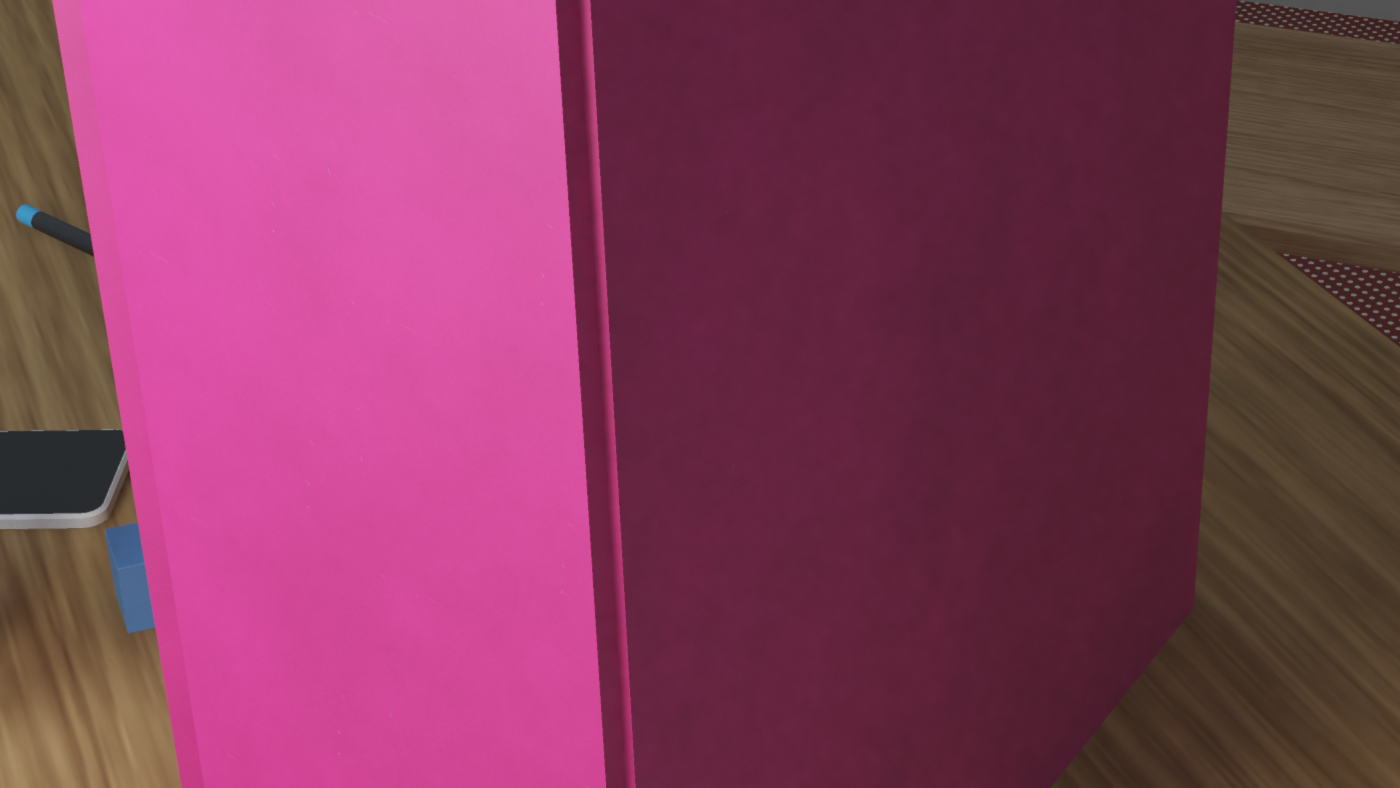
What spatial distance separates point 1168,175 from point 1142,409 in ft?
0.303

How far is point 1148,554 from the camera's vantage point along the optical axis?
1.047m

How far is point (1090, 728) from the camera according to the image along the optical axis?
103.8 centimetres

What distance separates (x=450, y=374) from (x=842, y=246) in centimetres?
13.2

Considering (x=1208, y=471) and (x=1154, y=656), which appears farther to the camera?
(x=1208, y=471)

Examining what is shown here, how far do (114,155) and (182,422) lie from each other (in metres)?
0.080

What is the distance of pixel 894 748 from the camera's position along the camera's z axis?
0.872m

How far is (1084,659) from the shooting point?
39.85 inches

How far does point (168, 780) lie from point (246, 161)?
42.2 centimetres

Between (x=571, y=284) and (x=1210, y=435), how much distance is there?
0.653 meters

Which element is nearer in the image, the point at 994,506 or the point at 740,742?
the point at 740,742

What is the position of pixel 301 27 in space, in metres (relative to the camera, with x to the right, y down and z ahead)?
(-0.097, -0.089, 0.650)

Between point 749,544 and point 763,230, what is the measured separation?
0.306 feet

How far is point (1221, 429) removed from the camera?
123.9cm

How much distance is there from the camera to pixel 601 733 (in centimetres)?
70.7

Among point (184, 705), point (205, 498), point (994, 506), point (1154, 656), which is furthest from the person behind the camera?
point (1154, 656)

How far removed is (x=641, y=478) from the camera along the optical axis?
684 millimetres

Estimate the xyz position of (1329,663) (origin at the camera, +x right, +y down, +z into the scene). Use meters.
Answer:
(0.254, 0.109, 1.078)

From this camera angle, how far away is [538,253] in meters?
0.641

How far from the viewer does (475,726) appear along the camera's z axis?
733mm

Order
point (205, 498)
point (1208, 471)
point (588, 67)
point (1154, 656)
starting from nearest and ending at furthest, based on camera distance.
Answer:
point (588, 67)
point (205, 498)
point (1154, 656)
point (1208, 471)

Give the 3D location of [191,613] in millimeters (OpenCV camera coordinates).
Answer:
(-148, 64, 780)
